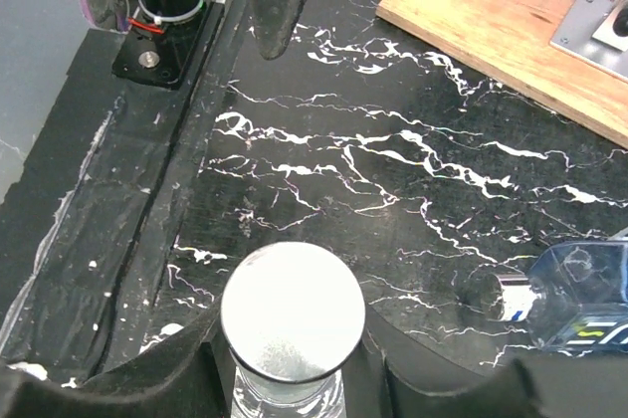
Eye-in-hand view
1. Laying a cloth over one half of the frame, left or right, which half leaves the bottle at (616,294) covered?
right
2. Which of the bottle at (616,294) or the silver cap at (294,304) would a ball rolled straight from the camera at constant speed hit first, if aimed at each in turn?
the silver cap
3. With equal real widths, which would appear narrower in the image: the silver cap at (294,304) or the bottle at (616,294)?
the bottle
